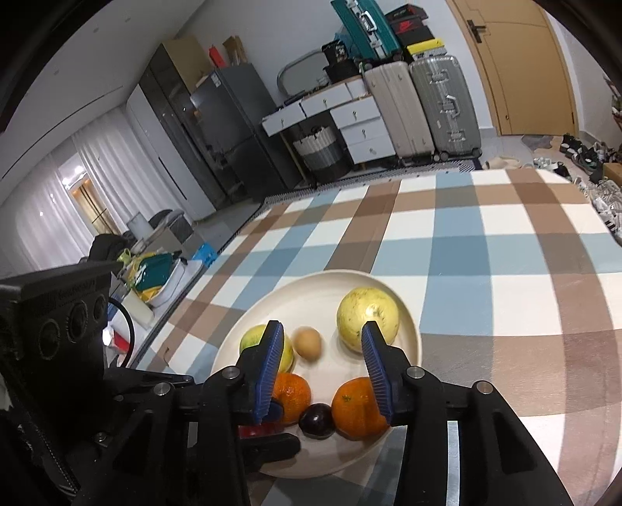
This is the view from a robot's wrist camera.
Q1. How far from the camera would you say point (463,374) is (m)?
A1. 0.138 m

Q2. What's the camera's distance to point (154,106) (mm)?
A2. 1910 mm

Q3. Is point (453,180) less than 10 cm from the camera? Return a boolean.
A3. False

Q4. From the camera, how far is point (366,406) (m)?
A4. 0.123 m

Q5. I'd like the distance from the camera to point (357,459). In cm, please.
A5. 10.4 cm

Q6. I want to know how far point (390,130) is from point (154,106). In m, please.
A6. 2.862 m

